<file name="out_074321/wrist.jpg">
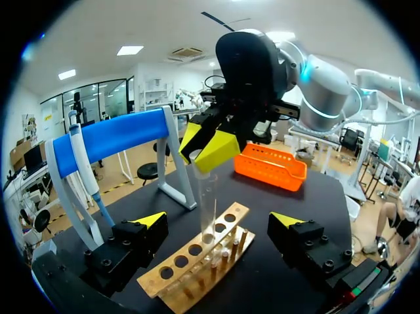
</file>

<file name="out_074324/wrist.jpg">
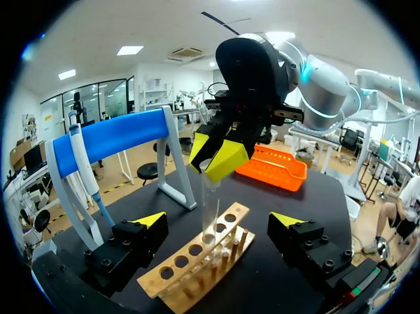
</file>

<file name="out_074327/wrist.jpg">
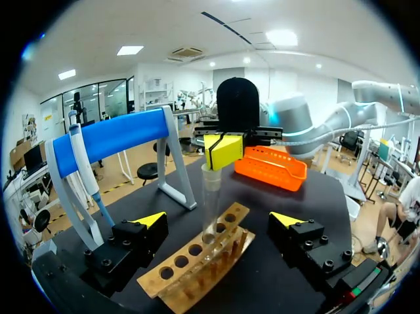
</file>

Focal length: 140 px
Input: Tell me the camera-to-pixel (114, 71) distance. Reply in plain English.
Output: Approximately 3128 mm.
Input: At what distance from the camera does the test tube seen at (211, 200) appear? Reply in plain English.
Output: Roughly 148 mm from the viewpoint.
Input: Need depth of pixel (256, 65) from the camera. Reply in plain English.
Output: About 4179 mm from the camera.
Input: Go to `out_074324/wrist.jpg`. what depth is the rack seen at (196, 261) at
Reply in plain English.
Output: Somewhere near 163 mm.
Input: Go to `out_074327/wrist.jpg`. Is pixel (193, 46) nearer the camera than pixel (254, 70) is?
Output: Yes
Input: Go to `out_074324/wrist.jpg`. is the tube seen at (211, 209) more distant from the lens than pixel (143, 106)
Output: No
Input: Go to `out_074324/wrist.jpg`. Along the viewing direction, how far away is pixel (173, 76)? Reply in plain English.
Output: About 4345 mm.
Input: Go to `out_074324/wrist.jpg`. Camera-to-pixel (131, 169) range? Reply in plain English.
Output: About 2112 mm from the camera.
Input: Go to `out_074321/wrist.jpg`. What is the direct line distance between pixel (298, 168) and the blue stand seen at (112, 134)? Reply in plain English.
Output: I'd say 625 mm.
